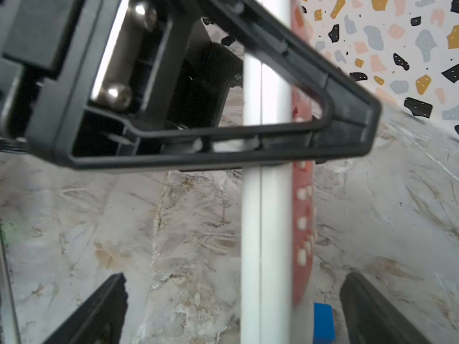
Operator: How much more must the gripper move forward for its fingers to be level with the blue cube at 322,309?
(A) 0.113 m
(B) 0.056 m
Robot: (A) 0.113 m
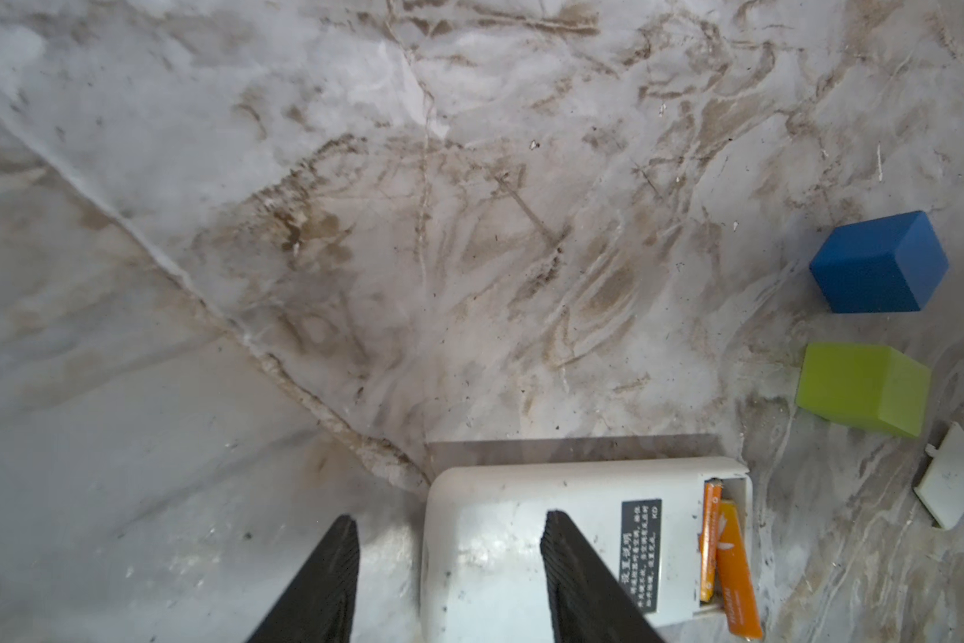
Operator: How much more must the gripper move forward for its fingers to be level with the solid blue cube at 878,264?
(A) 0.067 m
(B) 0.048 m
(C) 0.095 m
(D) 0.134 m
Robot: (C) 0.095 m
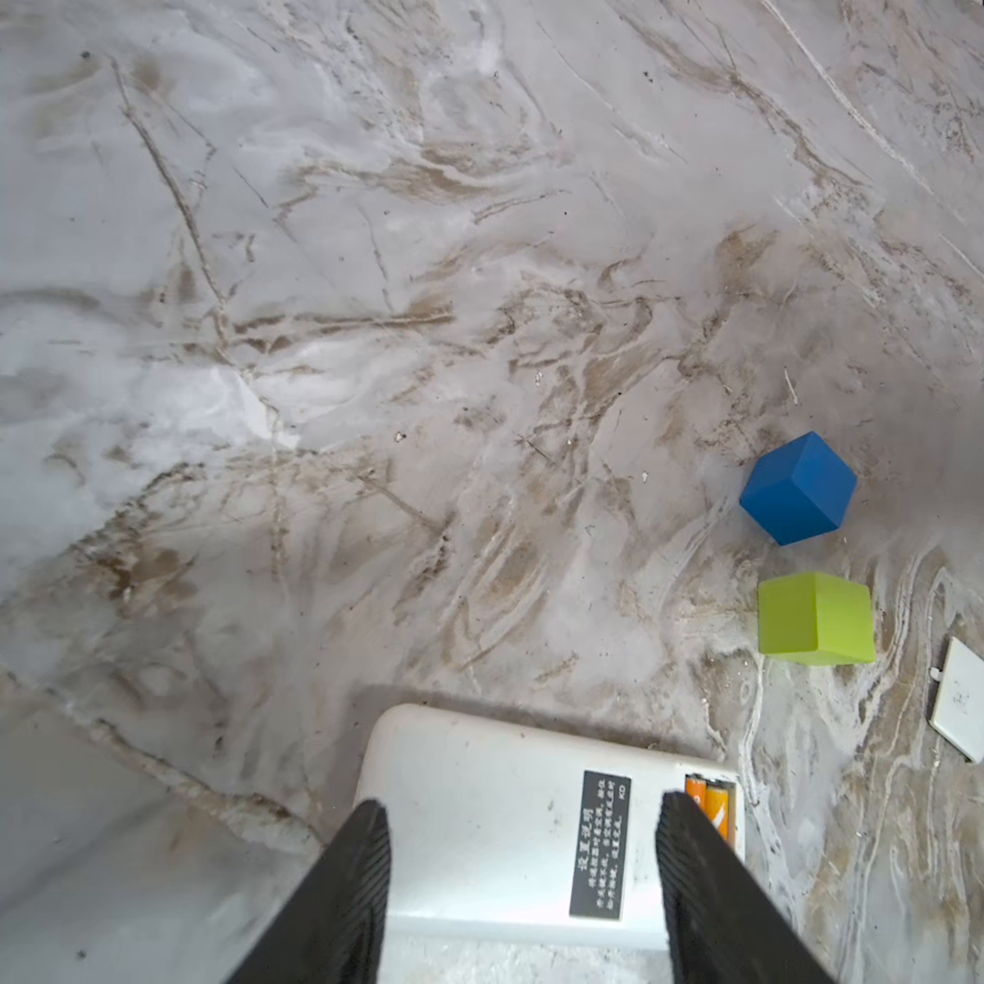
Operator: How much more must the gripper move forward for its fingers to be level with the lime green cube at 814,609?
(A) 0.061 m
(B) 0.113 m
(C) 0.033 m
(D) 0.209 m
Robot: (B) 0.113 m
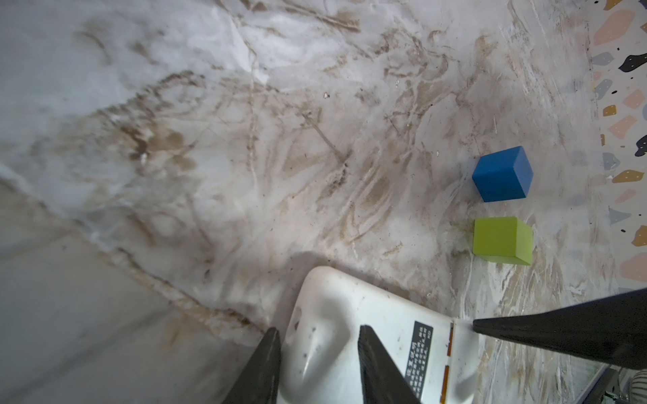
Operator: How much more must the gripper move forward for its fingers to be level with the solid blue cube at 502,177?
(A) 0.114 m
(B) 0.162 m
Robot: (A) 0.114 m
